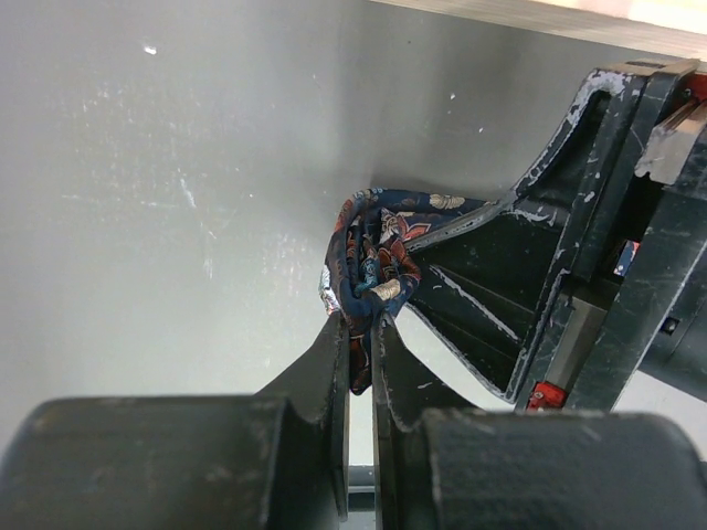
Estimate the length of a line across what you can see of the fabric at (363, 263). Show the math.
Real span ≈ 3.3 cm
Opposite edges: (329, 242), (412, 293)
Apparent span = √((412 − 329)² + (293 − 242)²) = 97 px
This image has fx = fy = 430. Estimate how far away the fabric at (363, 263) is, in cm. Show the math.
Distance from the camera = focal length × real span / apparent span = 430 × 3.3 / 97 = 14.6 cm
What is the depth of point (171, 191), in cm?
19.7
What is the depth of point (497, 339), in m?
0.150
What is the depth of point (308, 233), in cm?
21.4
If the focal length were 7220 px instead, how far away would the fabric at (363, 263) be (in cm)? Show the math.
Distance from the camera = focal length × real span / apparent span = 7220 × 3.3 / 97 = 245.6 cm
